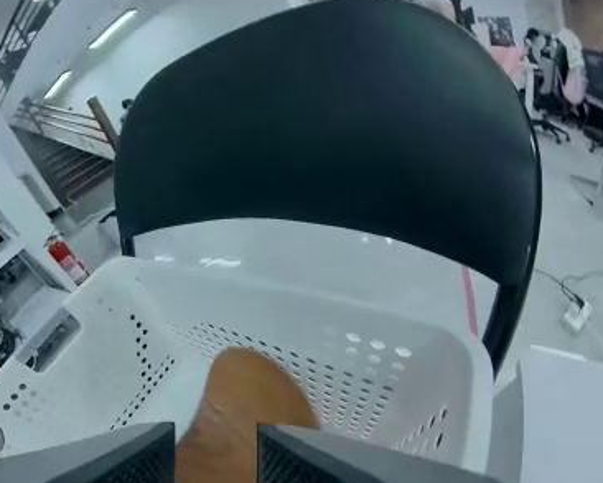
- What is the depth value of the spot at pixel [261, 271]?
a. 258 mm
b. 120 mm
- a
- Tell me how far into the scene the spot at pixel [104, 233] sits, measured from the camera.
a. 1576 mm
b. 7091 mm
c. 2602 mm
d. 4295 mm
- a
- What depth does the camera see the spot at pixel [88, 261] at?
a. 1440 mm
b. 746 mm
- a
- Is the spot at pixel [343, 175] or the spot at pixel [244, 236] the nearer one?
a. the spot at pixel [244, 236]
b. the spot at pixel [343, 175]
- b
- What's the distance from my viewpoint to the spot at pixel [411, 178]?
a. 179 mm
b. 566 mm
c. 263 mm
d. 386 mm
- a
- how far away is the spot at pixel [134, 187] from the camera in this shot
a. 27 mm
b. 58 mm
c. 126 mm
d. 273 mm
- d
